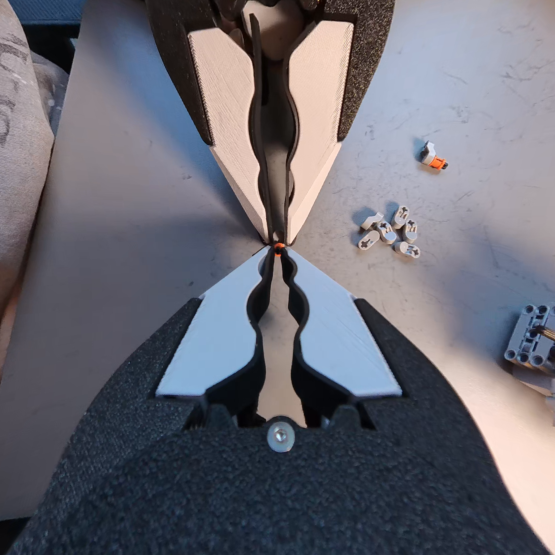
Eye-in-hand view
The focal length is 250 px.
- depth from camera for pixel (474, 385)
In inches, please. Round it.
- 6 in
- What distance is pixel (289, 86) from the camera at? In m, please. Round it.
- 0.11 m
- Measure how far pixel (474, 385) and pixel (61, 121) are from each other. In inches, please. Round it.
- 13 in
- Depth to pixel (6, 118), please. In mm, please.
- 148 mm
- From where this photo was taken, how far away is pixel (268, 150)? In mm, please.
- 174 mm
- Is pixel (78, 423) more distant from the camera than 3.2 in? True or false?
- true
